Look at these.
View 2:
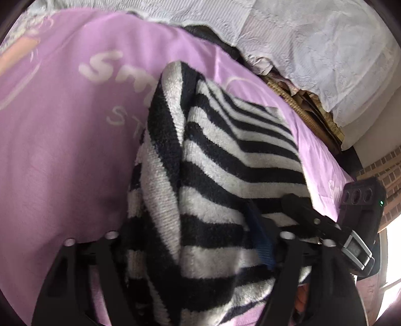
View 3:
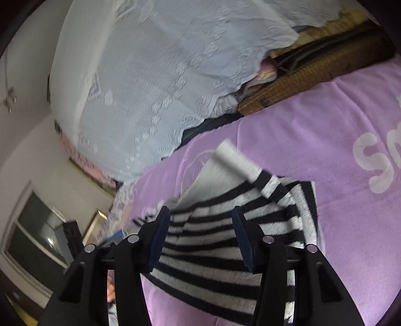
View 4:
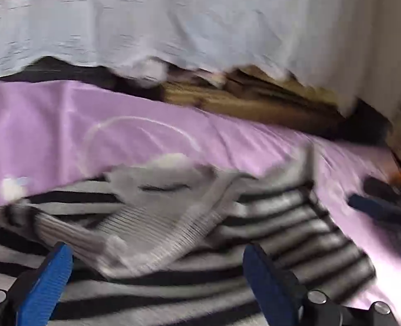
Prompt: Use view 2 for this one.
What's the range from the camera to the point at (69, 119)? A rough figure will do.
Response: 9 cm.

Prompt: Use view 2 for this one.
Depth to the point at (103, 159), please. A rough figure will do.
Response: 9 cm.

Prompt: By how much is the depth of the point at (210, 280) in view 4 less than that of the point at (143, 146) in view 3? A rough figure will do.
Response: 57 cm.

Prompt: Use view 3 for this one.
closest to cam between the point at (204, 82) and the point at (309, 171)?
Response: The point at (309, 171).

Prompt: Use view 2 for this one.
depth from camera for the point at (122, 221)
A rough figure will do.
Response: 8 cm.

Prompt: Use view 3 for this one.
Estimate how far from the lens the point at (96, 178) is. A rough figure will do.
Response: 150 cm.

